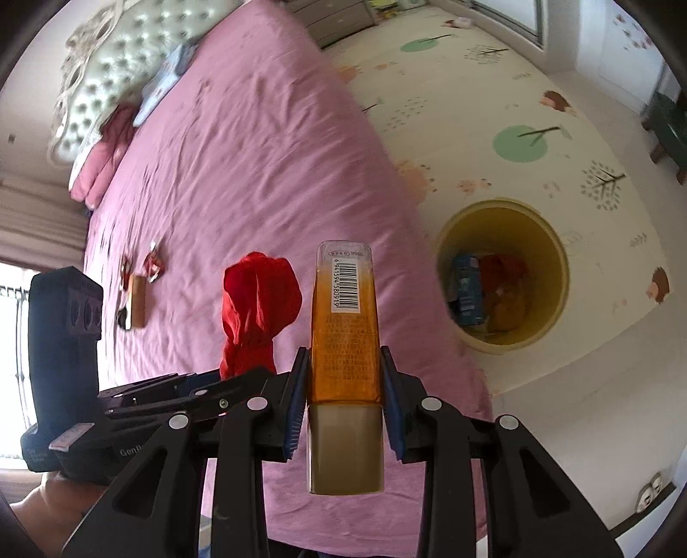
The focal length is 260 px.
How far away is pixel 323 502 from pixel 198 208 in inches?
18.83

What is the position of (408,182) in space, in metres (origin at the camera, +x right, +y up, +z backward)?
(0.213, 0.340, -0.777)

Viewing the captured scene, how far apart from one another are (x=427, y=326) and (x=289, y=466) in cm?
21.5

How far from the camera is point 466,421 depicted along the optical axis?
0.067m

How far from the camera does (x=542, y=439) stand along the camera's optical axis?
50.2 centimetres

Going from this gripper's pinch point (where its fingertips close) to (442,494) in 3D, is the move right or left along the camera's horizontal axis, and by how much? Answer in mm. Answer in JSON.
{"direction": "right", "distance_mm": 22}

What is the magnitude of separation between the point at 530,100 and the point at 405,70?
548mm

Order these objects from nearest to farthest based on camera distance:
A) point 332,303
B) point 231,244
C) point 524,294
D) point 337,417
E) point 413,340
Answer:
point 337,417 < point 332,303 < point 413,340 < point 231,244 < point 524,294

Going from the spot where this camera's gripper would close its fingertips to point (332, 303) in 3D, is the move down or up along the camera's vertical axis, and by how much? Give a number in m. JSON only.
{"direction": "up", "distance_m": 0.030}

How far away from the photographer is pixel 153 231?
1.611 ft

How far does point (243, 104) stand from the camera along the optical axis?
40.2cm

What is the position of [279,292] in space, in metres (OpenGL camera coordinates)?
(-0.034, -0.002, -0.140)

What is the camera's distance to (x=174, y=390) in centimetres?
15.2

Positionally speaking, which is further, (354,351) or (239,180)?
(239,180)

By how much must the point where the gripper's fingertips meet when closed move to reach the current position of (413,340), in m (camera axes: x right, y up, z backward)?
(0.062, -0.010, -0.097)

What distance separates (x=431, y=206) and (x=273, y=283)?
719 millimetres

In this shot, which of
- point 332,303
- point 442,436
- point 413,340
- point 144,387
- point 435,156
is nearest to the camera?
point 442,436

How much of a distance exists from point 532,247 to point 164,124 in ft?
3.954

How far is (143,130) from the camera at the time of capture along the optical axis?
0.869 metres

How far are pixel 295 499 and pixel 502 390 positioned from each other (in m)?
0.614

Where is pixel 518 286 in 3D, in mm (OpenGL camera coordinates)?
(446, 6, -560)

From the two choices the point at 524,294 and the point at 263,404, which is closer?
the point at 263,404

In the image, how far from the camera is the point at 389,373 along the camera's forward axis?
0.094 m

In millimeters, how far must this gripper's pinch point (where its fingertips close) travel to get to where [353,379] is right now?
33

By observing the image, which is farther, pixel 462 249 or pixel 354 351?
pixel 462 249

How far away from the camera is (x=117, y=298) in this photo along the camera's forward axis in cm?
58.6

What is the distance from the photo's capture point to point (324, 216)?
28.4 cm
